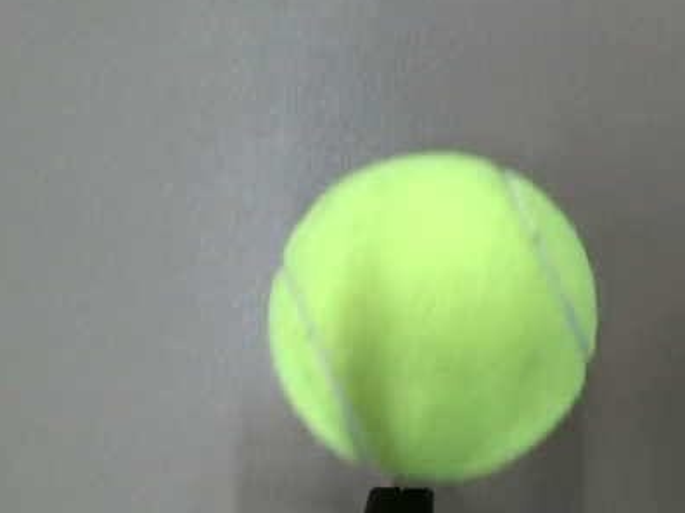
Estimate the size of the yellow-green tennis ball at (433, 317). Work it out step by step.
True span ≈ 6.9 cm
Edges: (383, 469), (485, 161)
Span in the image = √((485 - 383)² + (469 - 161)²) = 324 px
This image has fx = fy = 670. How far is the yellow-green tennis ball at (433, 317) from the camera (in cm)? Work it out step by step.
Depth = focal length · true span / span in the image = 670 · 6.9 / 324 = 14.3 cm
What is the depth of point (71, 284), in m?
0.160
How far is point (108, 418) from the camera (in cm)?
16.1
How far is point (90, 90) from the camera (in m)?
0.158
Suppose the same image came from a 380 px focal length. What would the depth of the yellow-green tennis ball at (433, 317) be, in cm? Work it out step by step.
Depth = focal length · true span / span in the image = 380 · 6.9 / 324 = 8.1 cm
